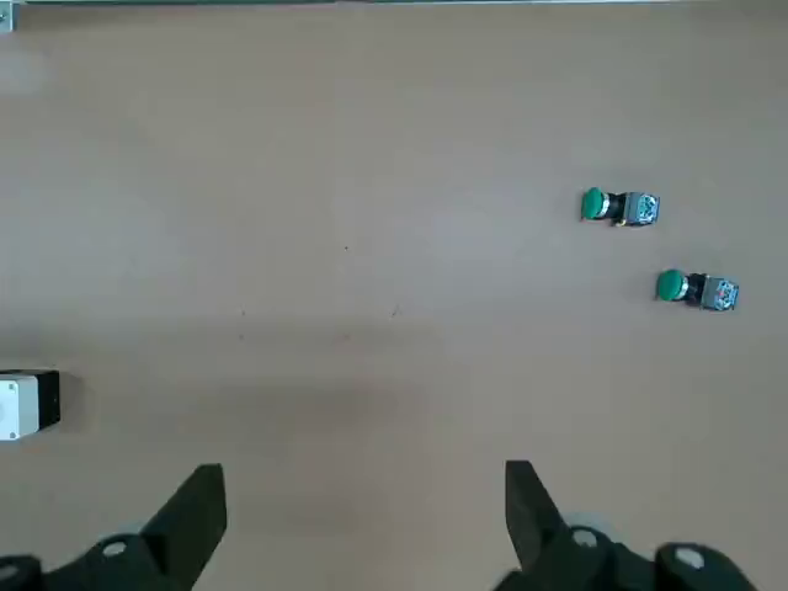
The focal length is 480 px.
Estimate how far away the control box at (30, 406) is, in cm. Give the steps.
Physical size ≈ 7.6 cm
Edge pixels: (30, 371), (30, 434)
Size in the image = 434 - 371 = 63 px
Distance = focal length * physical size / size in the image = 480 * 7.6 / 63 = 57.9 cm
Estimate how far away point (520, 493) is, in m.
0.118
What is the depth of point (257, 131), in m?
0.587
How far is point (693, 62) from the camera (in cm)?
55.4
